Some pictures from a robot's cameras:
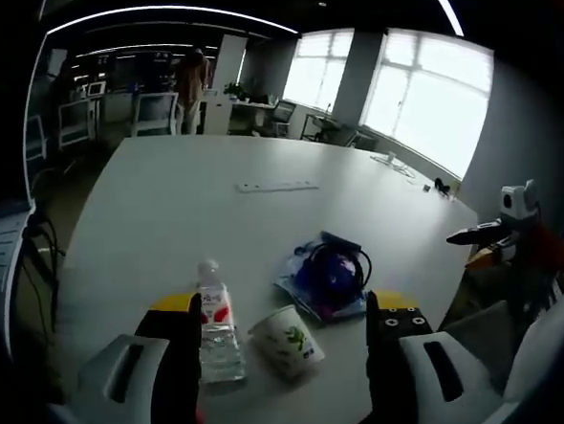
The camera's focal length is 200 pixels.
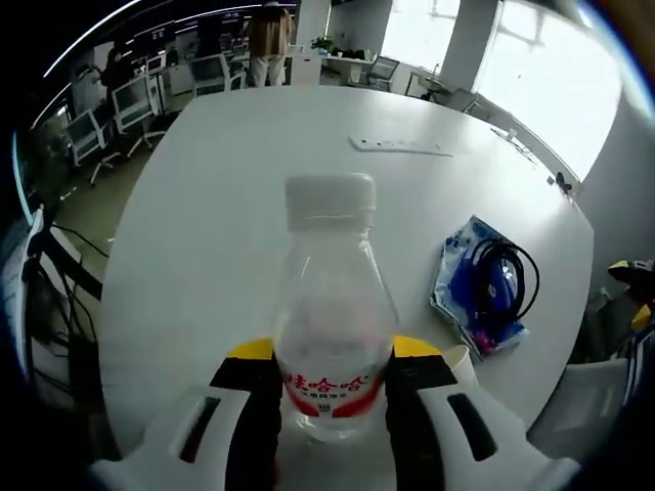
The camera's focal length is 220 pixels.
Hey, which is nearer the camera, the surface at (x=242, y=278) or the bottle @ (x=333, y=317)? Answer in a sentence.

In this photo, of the surface at (x=242, y=278) and the bottle @ (x=333, y=317), the one closer to the camera is the bottle @ (x=333, y=317).

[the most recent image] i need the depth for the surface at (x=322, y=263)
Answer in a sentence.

Measured from the camera, the surface at (x=322, y=263) is 6.7 centimeters away.

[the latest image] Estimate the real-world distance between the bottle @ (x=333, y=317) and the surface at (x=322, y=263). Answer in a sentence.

Measured point to point, the bottle @ (x=333, y=317) and the surface at (x=322, y=263) are 1.8 centimeters apart.

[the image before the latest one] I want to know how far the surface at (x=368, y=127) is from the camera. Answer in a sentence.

The photo places the surface at (x=368, y=127) at a depth of 256.1 centimeters.

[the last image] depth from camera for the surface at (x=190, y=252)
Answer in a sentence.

Relative to the camera, the surface at (x=190, y=252) sits at a depth of 21.3 centimeters.

